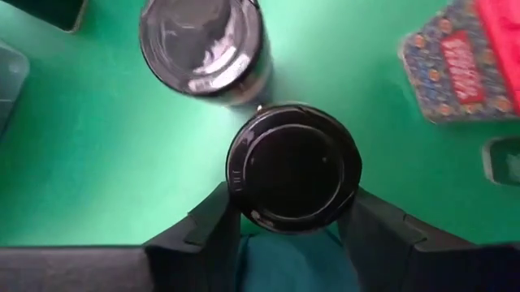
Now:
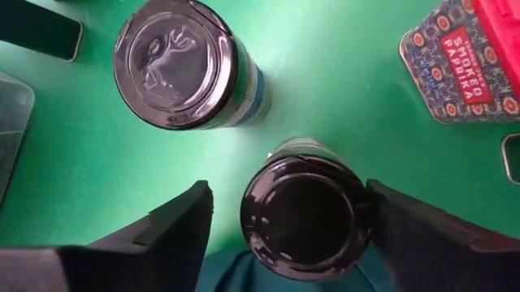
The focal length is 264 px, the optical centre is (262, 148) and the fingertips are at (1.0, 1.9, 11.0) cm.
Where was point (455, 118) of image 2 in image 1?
[447, 118]
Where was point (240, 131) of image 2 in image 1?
[238, 115]
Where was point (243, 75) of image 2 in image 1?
[264, 51]
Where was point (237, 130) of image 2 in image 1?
[236, 113]
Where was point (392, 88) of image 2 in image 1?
[389, 87]
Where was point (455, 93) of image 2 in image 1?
[449, 94]
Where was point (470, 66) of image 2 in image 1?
[467, 68]
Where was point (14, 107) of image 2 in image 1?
[6, 75]
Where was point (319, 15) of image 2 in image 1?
[325, 11]
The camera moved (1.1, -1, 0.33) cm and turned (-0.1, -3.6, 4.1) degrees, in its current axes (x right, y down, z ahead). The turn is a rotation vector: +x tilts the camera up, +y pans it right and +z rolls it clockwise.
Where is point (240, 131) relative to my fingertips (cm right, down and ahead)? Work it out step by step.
Match in image 1: (238, 115)
Lens distortion: small, but there's too little parallax to triangulate reliably
Depth ≈ 19.1 cm
Right of the camera = (x − centre x) × depth ÷ focal length = (240 − 262) × 19.1 ÷ 264 = -1.6 cm
Down from the camera = (y − centre y) × depth ÷ focal length = (131 − 148) × 19.1 ÷ 264 = -1.2 cm
From the fingertips = (right, down, depth) − fingertips = (-1.6, -1.2, 19.1) − (1.0, 1.9, 11.0) = (-2.6, -3.1, 8.1) cm
Between the fingers? no
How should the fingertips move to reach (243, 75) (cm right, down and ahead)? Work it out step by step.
Match in image 1: (264, 51)
Lens distortion: small
Corrected for the turn = (264, 51) rotated by (0.1, 3.6, -4.1) degrees = (274, 50)
Parallax in x = 274 − 243 = 31 px
Pixels from centre = 274 − 262 = 12 px
Depth = (focal length × move right − pixels from centre × move ahead) ÷ parallax = (264 × 1.1 − 12 × 0.33) ÷ 31 = (290.4 − 3.96) ÷ 31 = 286.44 ÷ 31 = 9.2 cm
Right of the camera = (x − centre x) × depth ÷ focal length = (243 − 262) × 9.2 ÷ 264 = -0.7 cm
Down from the camera = (y − centre y) × depth ÷ focal length = (75 − 148) × 9.2 ÷ 264 = -2.5 cm
From the fingertips = (right, down, depth) − fingertips = (-0.7, -2.5, 9.2) − (1.0, 1.9, 11.0) = (-1.7, -4.4, -1.8) cm
Between the fingers? no
